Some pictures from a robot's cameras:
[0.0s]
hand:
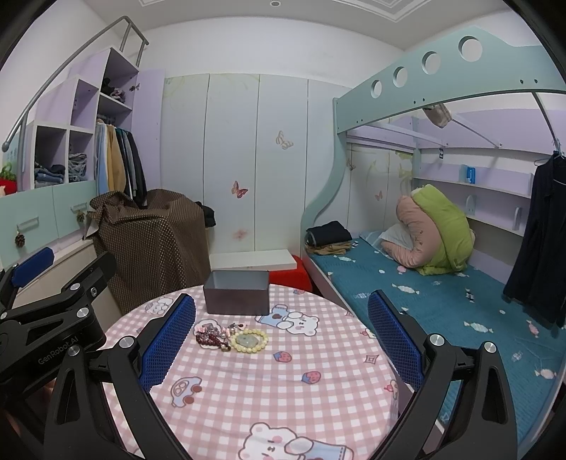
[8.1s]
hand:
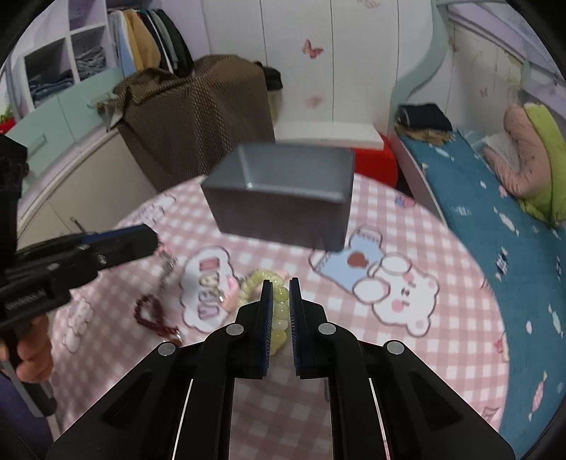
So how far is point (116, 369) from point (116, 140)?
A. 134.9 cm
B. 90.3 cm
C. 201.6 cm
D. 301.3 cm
B
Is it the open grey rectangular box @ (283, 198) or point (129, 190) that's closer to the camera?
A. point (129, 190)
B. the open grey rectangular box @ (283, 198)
B
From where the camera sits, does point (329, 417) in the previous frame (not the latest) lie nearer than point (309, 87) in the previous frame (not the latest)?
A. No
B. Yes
B
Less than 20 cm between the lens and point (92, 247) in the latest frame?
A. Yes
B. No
A
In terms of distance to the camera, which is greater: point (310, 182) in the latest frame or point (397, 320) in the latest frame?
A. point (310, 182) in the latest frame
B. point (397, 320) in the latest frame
A
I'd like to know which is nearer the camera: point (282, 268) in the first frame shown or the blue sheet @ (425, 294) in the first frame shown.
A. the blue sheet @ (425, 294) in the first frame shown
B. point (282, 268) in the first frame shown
A
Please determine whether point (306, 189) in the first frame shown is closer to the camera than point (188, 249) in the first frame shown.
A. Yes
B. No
B
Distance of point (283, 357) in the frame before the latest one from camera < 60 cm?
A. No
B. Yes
B
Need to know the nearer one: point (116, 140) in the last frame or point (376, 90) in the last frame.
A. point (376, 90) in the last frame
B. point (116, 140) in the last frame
B
